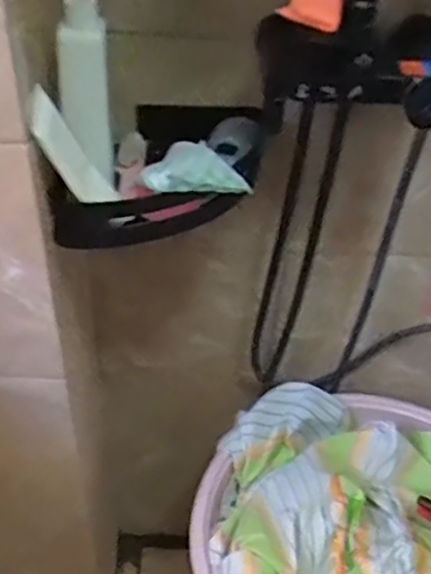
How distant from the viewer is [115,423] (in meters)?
1.16

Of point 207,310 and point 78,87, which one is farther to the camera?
point 207,310

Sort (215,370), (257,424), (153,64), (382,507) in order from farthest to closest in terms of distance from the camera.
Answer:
(215,370)
(257,424)
(382,507)
(153,64)

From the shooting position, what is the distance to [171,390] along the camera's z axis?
1133 millimetres

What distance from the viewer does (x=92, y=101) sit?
631 millimetres

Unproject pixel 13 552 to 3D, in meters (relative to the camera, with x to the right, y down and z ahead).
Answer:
(-0.339, 0.446, 1.015)

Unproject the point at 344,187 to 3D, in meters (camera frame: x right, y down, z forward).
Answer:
(0.183, -0.140, 0.943)

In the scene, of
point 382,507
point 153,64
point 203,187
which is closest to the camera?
point 203,187

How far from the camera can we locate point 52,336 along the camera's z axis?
0.70m

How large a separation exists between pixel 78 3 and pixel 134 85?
20.8cm

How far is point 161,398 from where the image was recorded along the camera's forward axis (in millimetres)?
1142

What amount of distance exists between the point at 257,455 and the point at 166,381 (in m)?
0.22

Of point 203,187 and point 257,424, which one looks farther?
point 257,424

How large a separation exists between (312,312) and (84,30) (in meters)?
0.60

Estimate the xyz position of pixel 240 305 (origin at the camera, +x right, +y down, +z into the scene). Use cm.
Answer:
(3.9, 3.1, 100.0)

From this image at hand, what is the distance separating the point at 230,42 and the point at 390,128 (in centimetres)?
21.7

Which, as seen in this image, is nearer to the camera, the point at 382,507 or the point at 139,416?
the point at 382,507

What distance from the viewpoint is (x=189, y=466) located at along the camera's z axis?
1351 mm

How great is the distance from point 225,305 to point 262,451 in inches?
9.36

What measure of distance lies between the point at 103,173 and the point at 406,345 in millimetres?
640

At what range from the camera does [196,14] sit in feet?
2.42

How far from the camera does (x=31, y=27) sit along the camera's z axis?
59.4cm

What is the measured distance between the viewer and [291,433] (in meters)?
1.01
